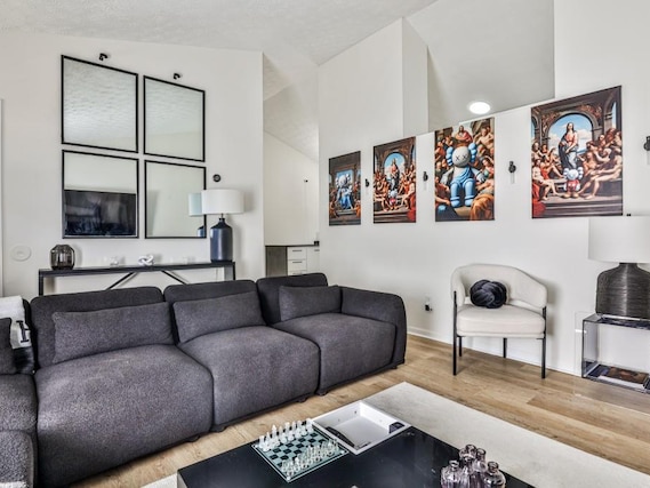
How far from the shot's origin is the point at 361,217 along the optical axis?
490cm

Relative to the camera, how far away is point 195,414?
2.07m

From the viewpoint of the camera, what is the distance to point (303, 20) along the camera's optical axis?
4293 millimetres

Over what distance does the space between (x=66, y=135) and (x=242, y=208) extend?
189 cm

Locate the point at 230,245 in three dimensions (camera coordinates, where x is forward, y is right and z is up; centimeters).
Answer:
(463, -114, -1)

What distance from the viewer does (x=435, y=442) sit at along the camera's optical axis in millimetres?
1486

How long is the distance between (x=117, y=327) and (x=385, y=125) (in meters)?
3.55

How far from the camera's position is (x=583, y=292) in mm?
2963

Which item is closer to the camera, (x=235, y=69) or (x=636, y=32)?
(x=636, y=32)

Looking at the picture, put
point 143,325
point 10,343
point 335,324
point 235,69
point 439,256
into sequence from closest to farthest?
point 10,343 < point 143,325 < point 335,324 < point 439,256 < point 235,69

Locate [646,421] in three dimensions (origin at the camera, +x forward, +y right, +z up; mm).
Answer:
(2238, 1958, -1080)

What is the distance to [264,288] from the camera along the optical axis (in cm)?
322

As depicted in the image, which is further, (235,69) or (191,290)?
(235,69)

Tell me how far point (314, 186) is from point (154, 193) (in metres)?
4.56

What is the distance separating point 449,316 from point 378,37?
11.2ft

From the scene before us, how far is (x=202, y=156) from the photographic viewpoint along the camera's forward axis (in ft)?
15.6

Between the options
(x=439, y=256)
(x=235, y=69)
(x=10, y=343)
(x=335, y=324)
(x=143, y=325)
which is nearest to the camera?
(x=10, y=343)

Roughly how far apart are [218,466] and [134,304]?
5.31 ft

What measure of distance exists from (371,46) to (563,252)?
3328 millimetres

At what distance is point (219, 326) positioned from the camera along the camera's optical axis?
2.72 m

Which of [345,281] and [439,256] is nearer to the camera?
[439,256]

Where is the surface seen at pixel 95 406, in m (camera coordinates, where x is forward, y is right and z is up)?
(1.78, -1.06, -0.75)

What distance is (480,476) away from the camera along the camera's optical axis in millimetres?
1086
